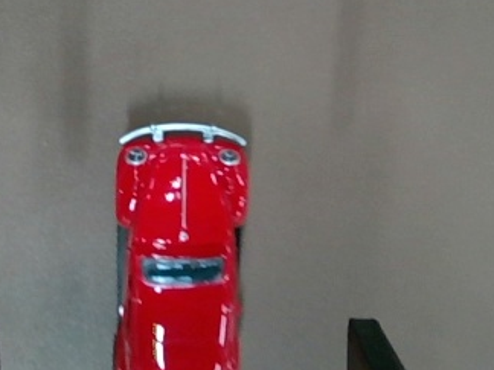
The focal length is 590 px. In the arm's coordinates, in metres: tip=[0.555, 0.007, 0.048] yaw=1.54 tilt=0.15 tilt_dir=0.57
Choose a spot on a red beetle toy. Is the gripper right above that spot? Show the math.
Red beetle toy: pixel (179, 271)
Where the gripper would land: (174, 281)
Offset right in the picture: about 0.002 m
Offset up in the picture: about 0.003 m
Picture right, in the arm's axes = (cos(yaw), sin(yaw)) = (cos(1.54), sin(1.54)) = (0.031, 1.000)
Picture up, in the arm's axes = (-sin(yaw), cos(yaw)) = (-1.000, 0.031)
Move = offset right * picture right + offset up * picture up = 0.002 * (0.031, 1.000) + 0.003 * (-1.000, 0.031) = (-0.003, 0.002) m
New position = tip + move = (0.555, 0.007) + (-0.003, 0.002) = (0.552, 0.009) m
Length of the move = sqrt((-0.003)^2 + 0.002^2) = 0.004 m
Lined up (within 0.02 m)? 0.004 < 0.02, so yes
